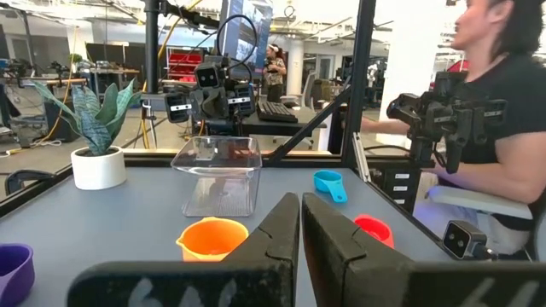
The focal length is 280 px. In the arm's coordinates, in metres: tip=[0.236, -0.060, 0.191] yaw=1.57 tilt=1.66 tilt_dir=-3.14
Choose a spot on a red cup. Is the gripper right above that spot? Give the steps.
Red cup: at (372, 225)
Going straight down, the gripper lands: below the image
Offset right in the image ≈ 0.159 m
Offset up in the image ≈ 0.302 m
Image right, in the arm's axes = (cos(yaw), sin(yaw)) = (cos(1.57), sin(1.57)) = (0.001, 1.000)
Image up, in the arm's axes = (-sin(yaw), cos(yaw)) = (-1.000, 0.001)
Move = offset right · image right + offset up · image up = 0.159 · (0.001, 1.000) + 0.302 · (-1.000, 0.001) = (-0.302, 0.159) m
Target = tip + move = (0.236, -0.060) + (-0.302, 0.159) = (-0.066, 0.099) m
Length of the move = √((-0.302)² + 0.159²) = 0.341 m
Lined up (within 0.02 m)? 0.341 ≥ 0.02, so no
